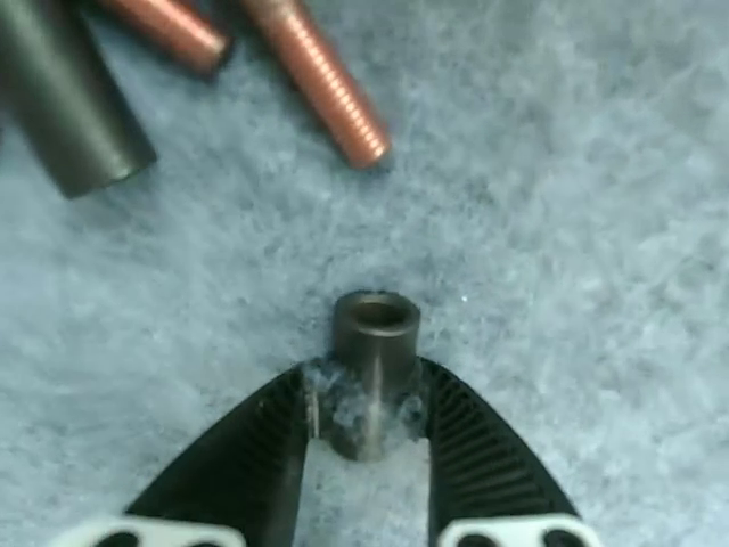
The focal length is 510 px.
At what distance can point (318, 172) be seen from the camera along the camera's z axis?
0.10m

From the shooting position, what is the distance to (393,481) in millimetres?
134

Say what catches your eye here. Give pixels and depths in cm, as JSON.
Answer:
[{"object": "dark sleeve", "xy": [375, 331], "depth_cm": 9.8}]

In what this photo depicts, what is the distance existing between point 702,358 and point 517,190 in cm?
6.0

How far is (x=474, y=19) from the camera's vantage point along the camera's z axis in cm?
8.9

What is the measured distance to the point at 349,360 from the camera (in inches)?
4.07

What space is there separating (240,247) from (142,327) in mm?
31

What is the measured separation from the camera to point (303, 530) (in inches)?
5.59

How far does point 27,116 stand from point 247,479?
69 mm

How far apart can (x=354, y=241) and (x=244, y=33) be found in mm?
43

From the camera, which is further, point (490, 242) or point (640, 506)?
point (640, 506)

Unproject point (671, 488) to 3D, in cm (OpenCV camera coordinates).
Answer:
(7.7, 5.6, 13.4)

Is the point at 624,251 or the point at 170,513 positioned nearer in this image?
the point at 170,513

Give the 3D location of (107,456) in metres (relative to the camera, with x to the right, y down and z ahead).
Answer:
(-0.069, 0.047, 0.133)

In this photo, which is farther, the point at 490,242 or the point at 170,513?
the point at 490,242

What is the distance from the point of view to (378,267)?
10.8 cm

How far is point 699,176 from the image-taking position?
99 millimetres

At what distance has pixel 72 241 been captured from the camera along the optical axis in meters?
0.11
